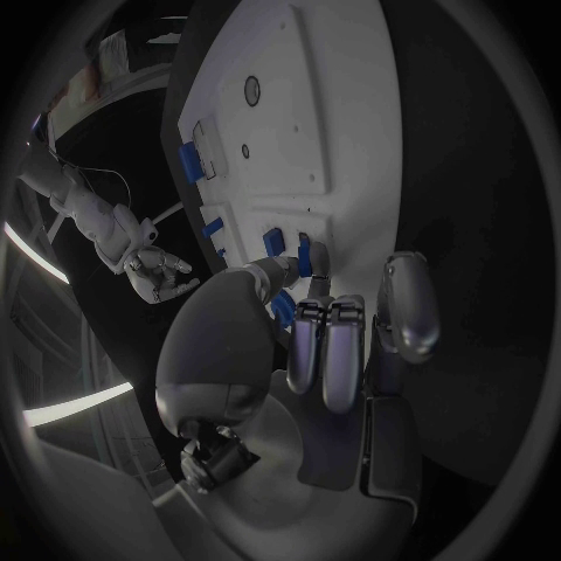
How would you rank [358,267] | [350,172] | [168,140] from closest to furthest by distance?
[350,172] < [358,267] < [168,140]

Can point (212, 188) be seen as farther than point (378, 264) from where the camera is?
Yes

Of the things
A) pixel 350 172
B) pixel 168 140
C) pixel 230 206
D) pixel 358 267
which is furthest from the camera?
pixel 168 140

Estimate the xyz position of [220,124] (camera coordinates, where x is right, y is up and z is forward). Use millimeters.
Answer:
(-77, 155, 148)

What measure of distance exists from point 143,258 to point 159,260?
3.7 cm

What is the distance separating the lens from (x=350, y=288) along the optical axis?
133mm

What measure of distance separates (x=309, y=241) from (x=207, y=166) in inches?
6.70

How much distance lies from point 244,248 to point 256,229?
0.231 ft

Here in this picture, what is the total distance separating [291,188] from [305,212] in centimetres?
2.0

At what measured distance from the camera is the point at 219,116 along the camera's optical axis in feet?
0.464

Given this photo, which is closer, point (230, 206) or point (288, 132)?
point (288, 132)

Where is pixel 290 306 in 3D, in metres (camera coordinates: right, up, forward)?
(0.011, -0.028, 0.212)

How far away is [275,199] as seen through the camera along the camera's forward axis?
0.497ft

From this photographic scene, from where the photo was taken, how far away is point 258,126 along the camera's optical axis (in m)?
0.108

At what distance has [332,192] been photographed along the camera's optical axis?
103 mm

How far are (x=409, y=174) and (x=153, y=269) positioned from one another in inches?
15.97

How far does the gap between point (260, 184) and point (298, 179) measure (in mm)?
51

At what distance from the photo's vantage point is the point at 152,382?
1049 millimetres

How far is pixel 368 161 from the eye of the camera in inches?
2.90

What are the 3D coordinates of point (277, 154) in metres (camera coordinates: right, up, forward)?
(-0.004, 0.081, 0.111)

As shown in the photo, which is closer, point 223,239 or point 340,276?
point 340,276

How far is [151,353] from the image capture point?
1.050 meters

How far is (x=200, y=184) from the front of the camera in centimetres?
27.8
